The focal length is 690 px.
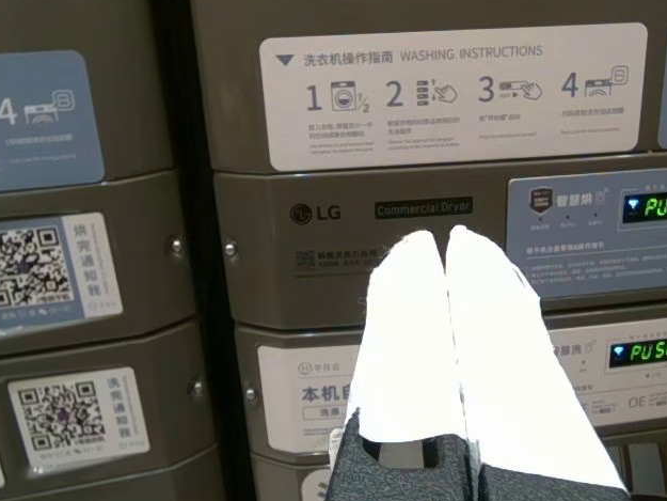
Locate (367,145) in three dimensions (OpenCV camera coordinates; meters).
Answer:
(0.026, -0.077, 0.519)

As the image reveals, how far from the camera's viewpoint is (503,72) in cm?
50.5

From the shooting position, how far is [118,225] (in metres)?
0.550

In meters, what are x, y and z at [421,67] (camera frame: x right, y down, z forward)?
(0.064, -0.131, 0.501)

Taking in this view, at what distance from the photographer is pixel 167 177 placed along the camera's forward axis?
56.4 cm

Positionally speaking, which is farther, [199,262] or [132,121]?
[199,262]

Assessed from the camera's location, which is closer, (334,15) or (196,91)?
(334,15)

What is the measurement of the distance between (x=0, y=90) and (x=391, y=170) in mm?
280

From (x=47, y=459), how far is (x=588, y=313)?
0.480 m

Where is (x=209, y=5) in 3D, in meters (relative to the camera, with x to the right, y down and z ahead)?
(-0.086, -0.170, 0.498)

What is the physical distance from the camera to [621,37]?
0.501 meters

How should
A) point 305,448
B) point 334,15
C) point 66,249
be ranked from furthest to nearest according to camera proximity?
point 305,448 > point 66,249 > point 334,15

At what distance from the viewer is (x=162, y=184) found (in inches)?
22.14

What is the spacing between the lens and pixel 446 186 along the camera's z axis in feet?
1.743

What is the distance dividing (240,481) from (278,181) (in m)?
0.327

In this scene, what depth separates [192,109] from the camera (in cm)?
56.1

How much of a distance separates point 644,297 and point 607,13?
0.236 metres

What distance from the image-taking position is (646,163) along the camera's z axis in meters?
0.533

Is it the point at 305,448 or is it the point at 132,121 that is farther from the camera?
the point at 305,448

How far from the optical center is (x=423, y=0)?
487 millimetres

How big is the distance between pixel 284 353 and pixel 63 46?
28.3 cm

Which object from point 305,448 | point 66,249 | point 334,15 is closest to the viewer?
point 334,15

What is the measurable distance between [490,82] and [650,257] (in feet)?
0.673
